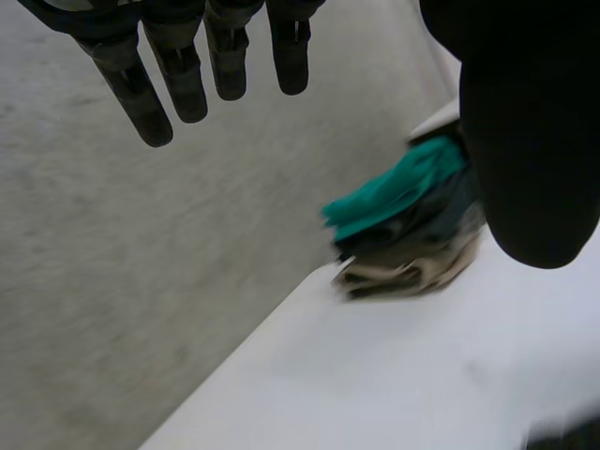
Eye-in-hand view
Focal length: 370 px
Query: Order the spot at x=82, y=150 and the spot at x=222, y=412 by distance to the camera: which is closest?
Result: The spot at x=222, y=412.
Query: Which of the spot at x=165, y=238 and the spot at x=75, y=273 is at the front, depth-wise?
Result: The spot at x=75, y=273.
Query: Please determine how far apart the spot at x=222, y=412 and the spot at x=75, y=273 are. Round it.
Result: ~33 centimetres.
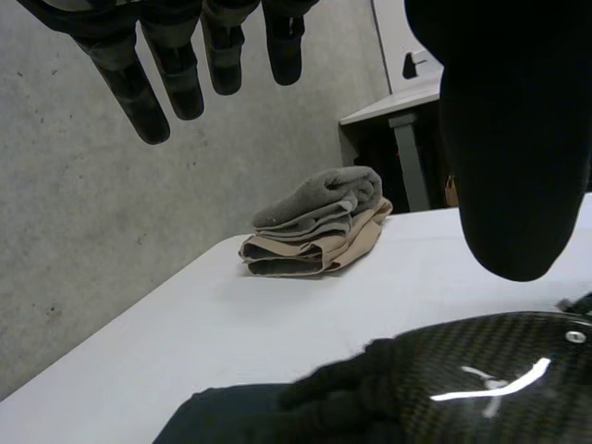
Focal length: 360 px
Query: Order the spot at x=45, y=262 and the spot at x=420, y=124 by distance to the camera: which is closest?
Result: The spot at x=45, y=262.
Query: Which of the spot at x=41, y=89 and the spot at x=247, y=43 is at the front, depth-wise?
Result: The spot at x=41, y=89.
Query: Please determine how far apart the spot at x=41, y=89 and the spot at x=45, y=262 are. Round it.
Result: ~30 centimetres.
